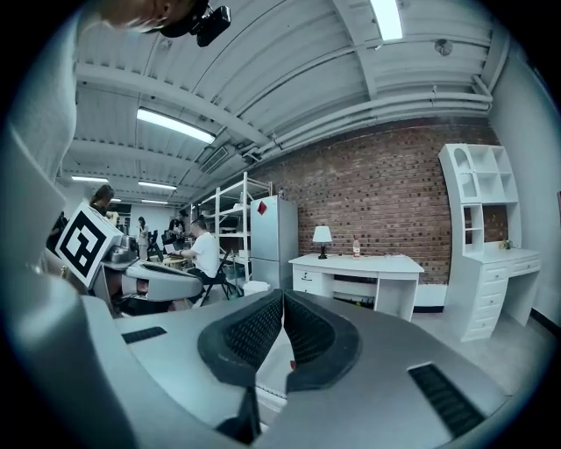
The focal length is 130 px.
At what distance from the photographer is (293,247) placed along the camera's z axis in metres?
1.945

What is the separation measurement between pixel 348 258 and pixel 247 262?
4.565 ft

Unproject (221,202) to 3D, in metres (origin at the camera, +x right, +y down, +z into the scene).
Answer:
(-1.490, -0.574, 2.978)

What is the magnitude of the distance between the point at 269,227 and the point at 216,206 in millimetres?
1494

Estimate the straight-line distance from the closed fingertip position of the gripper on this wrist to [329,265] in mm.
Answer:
1185

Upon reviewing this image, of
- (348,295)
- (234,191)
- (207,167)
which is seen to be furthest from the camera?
(207,167)

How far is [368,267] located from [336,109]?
222.5 cm

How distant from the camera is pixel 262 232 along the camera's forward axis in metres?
1.784

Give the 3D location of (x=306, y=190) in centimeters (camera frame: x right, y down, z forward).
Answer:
(37.6, -57.0, 207.3)

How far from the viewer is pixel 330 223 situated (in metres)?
1.837

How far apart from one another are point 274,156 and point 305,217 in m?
1.426

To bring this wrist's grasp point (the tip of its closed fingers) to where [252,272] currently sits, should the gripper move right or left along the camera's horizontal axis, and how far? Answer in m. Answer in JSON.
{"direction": "left", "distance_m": 0.466}

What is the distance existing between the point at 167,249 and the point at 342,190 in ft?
8.609

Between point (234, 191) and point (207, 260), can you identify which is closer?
point (207, 260)

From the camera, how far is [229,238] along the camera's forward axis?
9.256 feet

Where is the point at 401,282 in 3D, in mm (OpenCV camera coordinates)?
(1249, 604, 1054)

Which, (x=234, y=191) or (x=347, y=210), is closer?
(x=347, y=210)

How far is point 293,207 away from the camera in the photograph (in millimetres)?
1995

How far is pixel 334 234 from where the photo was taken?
70.62 inches

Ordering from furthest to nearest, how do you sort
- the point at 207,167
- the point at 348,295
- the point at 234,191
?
the point at 207,167 → the point at 234,191 → the point at 348,295

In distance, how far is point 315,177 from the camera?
1984 mm

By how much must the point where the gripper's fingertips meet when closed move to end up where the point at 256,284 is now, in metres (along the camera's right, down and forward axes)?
(-0.330, 0.686, 1.455)

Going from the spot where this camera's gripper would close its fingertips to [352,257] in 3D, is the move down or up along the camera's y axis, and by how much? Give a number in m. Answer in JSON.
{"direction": "down", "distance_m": 0.309}

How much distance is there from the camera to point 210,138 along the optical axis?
66.59 inches

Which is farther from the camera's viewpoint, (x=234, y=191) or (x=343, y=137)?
(x=234, y=191)

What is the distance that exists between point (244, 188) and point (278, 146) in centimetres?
95.9

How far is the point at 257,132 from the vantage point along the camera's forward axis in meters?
2.045
